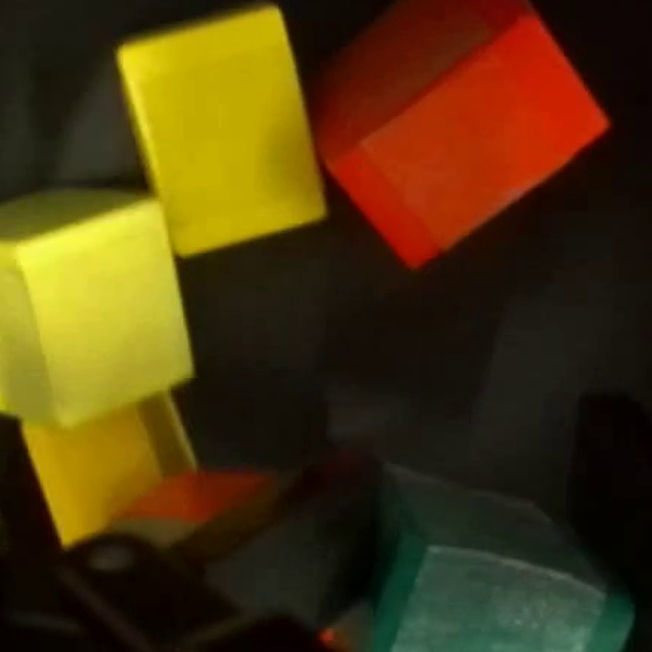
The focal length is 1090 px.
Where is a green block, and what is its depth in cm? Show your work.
Pixel: (500, 628)
Endpoints: (377, 585), (632, 615)
Size in pixels = sqrt((632 - 377)**2 + (615 - 585)**2) = 257 px
Real size ~ 3.6 cm
Distance from the camera = focal length * real size / size in pixels = 1090 * 3.6 / 257 = 15.3 cm
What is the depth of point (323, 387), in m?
0.231
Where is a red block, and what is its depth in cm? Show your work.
Pixel: (465, 127)
Endpoints: (340, 186), (548, 30)
Size in pixels = sqrt((548 - 340)**2 + (186 - 30)**2) = 260 px
Real size ~ 4.2 cm
Distance from the camera = focal length * real size / size in pixels = 1090 * 4.2 / 260 = 17.6 cm
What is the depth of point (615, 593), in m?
0.153
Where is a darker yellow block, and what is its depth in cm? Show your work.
Pixel: (225, 136)
Endpoints: (194, 23), (253, 238)
Size in pixels = sqrt((253 - 194)**2 + (238 - 23)**2) = 223 px
Real size ~ 3.8 cm
Distance from the camera = focal length * real size / size in pixels = 1090 * 3.8 / 223 = 18.6 cm
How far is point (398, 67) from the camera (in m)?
0.189
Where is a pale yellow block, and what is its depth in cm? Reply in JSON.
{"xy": [107, 313], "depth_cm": 18.1}
